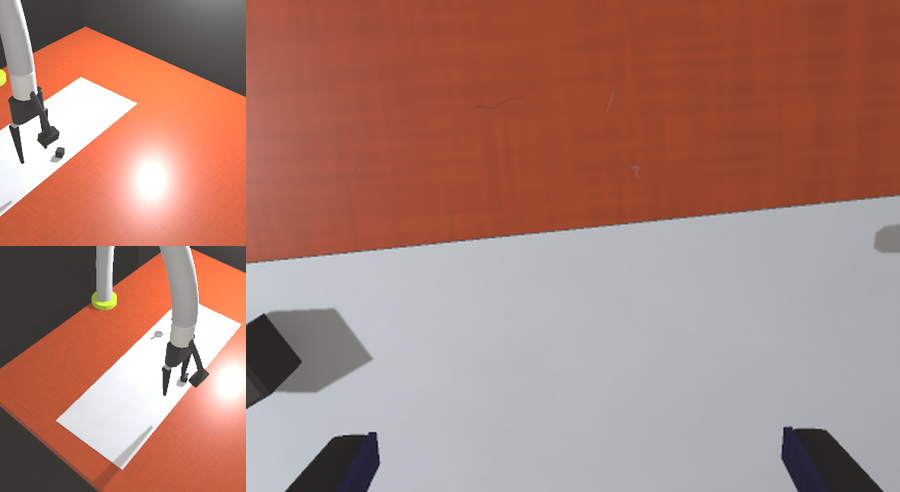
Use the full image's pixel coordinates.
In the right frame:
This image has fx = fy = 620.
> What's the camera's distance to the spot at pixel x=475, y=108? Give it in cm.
~17.5 centimeters.
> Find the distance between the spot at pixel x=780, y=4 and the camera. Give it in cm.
~16.5 centimeters.
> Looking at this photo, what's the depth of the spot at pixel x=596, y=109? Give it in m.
~0.174 meters.
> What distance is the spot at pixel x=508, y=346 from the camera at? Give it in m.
~0.194 meters.
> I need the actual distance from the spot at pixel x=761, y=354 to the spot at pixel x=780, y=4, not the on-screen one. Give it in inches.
~4.0 inches.
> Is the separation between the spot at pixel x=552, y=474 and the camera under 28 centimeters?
Yes.
